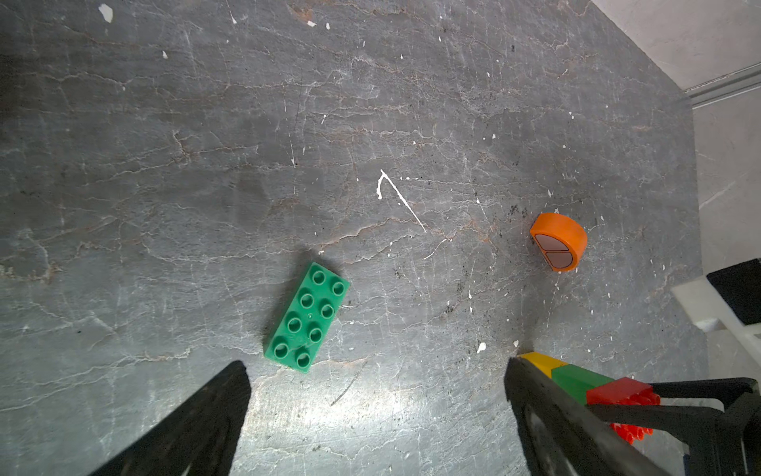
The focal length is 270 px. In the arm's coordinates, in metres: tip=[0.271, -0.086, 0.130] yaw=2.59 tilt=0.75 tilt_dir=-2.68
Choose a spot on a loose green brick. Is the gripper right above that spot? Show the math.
Loose green brick: at (306, 315)
Spot straight below the gripper: (317, 327)
Gap right in the picture ≈ -0.007 m
Gap up in the picture ≈ 0.007 m
Picture right, in the arm's axes = (cos(yaw), sin(yaw)) = (cos(2.59), sin(2.59)) = (-0.852, 0.524)
Picture up, in the arm's axes = (-sin(yaw), cos(yaw)) = (-0.524, -0.852)
Move = gap right · picture right + gap up · picture up = -0.007 · (-0.852, 0.524) + 0.007 · (-0.524, -0.852) = (0.002, -0.010) m
Goal = tip + move = (0.271, -0.086) + (0.002, -0.010) = (0.273, -0.096) m
Distance to move = √(0.002² + (-0.010)²) = 0.010 m
Lined up (within 0.02 m)? 0.010 < 0.02, so yes
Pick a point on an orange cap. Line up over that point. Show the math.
Orange cap: at (559, 242)
Spot straight below the gripper: (317, 327)
Gap right in the picture ≈ 0.269 m
Gap up in the picture ≈ 0.063 m
Picture right, in the arm's axes = (cos(yaw), sin(yaw)) = (cos(2.59), sin(2.59)) = (-0.852, 0.524)
Picture up, in the arm's axes = (-sin(yaw), cos(yaw)) = (-0.524, -0.852)
Move = gap right · picture right + gap up · picture up = 0.269 · (-0.852, 0.524) + 0.063 · (-0.524, -0.852) = (-0.262, 0.087) m
Goal = tip + move = (0.271, -0.086) + (-0.262, 0.087) = (0.009, 0.001) m
Distance to move = √((-0.262)² + 0.087²) = 0.276 m
Lined up to begin with (within 0.02 m)? 0.276 ≥ 0.02, so no
